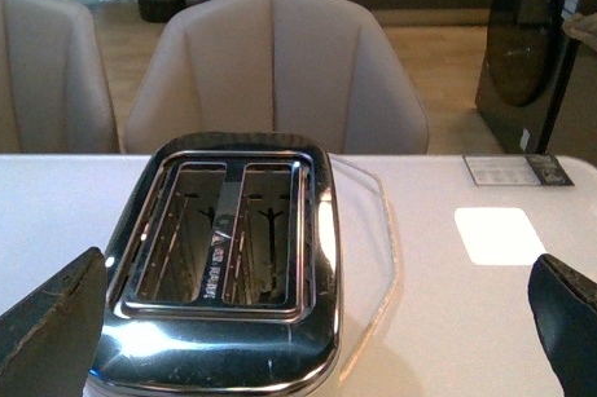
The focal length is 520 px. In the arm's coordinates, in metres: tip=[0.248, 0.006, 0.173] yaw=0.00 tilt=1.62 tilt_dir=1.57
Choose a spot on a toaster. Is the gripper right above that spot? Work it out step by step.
Toaster: at (218, 349)
Spot straight below the gripper: below the picture
Error right in the picture ~ -0.042 m
Error up in the picture ~ 0.114 m
Picture right, in the arm's axes = (cos(yaw), sin(yaw)) = (cos(0.00), sin(0.00)) = (1.000, 0.000)
Picture up, in the arm's axes = (-sin(yaw), cos(yaw)) = (0.000, 1.000)
Move = error right * picture right + error up * picture up = -0.042 * (1.000, 0.000) + 0.114 * (0.000, 1.000) = (-0.042, 0.114) m
New position = tip + move = (0.248, 0.006) + (-0.042, 0.114) = (0.206, 0.120) m
Distance to move = sqrt((-0.042)**2 + 0.114**2) = 0.121 m
Lined up (within 0.02 m)? 0.121 >= 0.02, so no
